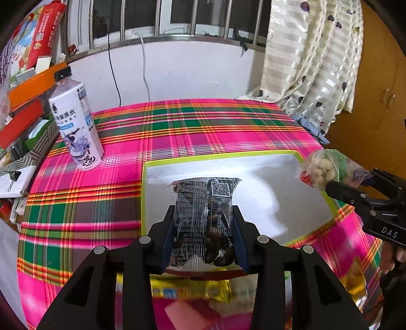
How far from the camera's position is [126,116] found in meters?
0.372

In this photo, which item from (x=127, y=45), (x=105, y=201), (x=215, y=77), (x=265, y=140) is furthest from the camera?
(x=215, y=77)

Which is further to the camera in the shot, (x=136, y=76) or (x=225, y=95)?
(x=225, y=95)

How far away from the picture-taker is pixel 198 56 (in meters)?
0.511

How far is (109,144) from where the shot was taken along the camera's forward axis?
28.7cm

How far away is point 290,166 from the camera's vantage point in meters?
0.276

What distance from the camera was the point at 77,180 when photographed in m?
0.213

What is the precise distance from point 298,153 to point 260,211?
0.150 m

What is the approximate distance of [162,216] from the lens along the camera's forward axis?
0.604 ft

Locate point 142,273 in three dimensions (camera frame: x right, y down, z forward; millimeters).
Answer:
(-26, 44, 53)

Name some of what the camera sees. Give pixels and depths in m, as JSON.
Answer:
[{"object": "curtain", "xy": [314, 63], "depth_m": 0.466}, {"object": "white bottle", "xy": [76, 124], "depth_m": 0.169}, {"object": "shallow white box", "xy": [279, 182], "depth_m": 0.246}, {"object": "peanut bag", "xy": [327, 170], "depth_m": 0.130}, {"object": "pink plaid tablecloth", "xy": [203, 132], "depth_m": 0.335}, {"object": "dark snack packet", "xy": [203, 218], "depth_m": 0.104}]

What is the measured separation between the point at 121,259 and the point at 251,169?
0.239 meters

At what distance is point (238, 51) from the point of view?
51.5cm

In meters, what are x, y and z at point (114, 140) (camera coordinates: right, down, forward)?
(-0.188, -0.065, 0.296)

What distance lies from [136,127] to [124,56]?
388mm

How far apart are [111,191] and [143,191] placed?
0.071 metres

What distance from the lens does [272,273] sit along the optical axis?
0.052 m

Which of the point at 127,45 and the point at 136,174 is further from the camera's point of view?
the point at 127,45
